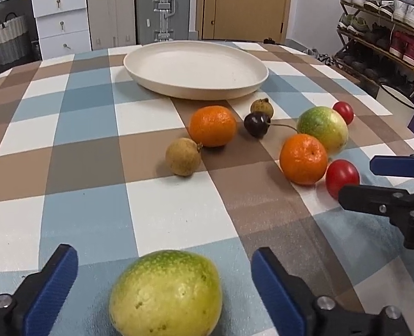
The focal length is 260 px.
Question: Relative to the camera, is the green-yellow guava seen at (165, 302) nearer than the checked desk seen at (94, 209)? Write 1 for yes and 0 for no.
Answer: 1

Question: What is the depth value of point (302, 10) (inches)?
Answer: 105.9

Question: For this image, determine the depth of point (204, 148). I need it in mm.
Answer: 279

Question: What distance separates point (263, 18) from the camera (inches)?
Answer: 110.2

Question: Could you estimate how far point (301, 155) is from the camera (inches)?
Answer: 9.2

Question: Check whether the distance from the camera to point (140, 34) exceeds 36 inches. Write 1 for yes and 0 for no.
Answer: 1

